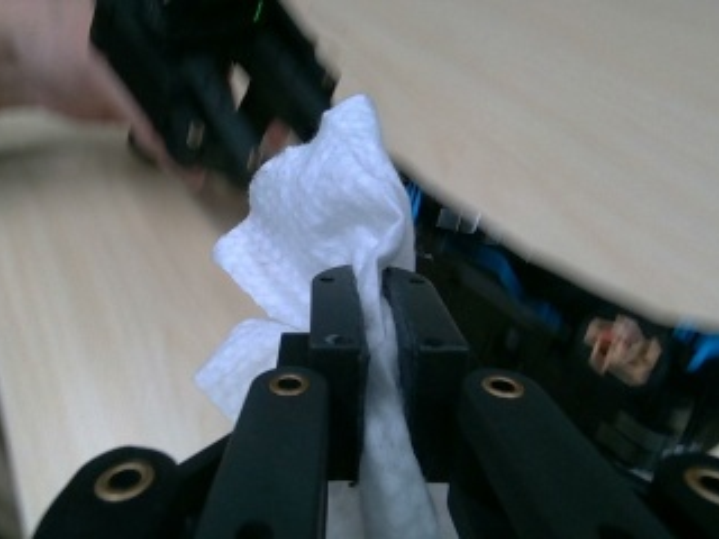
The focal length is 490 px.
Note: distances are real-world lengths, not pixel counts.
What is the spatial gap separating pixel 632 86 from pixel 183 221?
28.9 cm

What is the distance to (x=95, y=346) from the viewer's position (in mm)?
197

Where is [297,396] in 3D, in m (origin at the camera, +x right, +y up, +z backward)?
(-0.008, -0.017, -0.064)

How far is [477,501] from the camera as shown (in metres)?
0.066

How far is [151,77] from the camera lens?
16.5cm

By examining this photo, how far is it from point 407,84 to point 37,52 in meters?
0.216

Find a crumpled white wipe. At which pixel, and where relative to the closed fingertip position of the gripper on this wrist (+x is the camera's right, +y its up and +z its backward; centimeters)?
[322,225], offset (-0.7, 1.5, 1.4)

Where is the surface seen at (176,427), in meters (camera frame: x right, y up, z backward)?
(-0.068, -0.059, -0.176)

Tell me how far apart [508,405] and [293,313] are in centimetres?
5.3

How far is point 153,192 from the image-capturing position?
0.856 ft

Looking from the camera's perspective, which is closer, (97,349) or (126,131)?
(97,349)

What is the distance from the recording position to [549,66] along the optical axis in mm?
341

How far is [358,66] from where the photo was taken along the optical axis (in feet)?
1.137

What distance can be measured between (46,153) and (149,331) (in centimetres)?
16.4

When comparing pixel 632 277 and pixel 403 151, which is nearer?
pixel 632 277

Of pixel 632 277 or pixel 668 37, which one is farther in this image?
pixel 668 37

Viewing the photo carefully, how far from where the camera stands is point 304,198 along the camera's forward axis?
0.325ft

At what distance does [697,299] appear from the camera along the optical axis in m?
0.215

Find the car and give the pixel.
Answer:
[632, 346]
